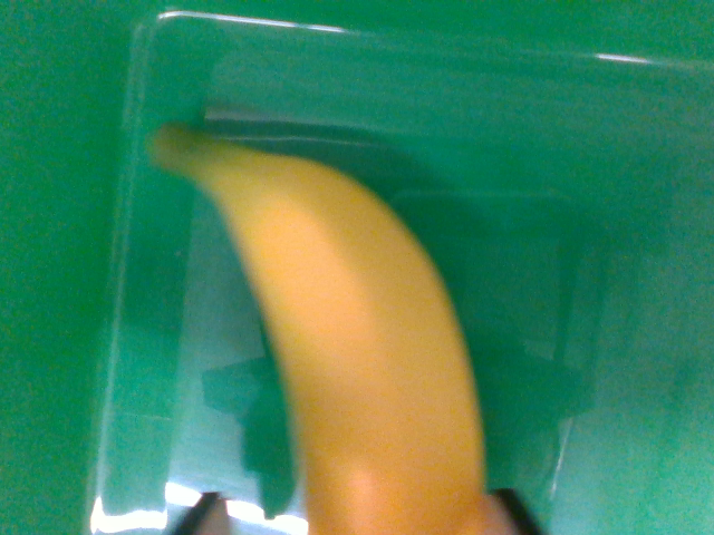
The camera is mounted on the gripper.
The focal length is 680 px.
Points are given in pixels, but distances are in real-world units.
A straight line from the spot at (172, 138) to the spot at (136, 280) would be 1.4 inches long.
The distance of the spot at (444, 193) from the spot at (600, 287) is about 1.6 inches.
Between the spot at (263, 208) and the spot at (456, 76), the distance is 2.1 inches.
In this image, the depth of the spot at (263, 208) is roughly 5.5 inches.
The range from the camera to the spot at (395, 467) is 5.1 inches.
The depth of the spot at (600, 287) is 6.2 inches.
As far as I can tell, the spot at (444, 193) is 6.2 inches from the camera.
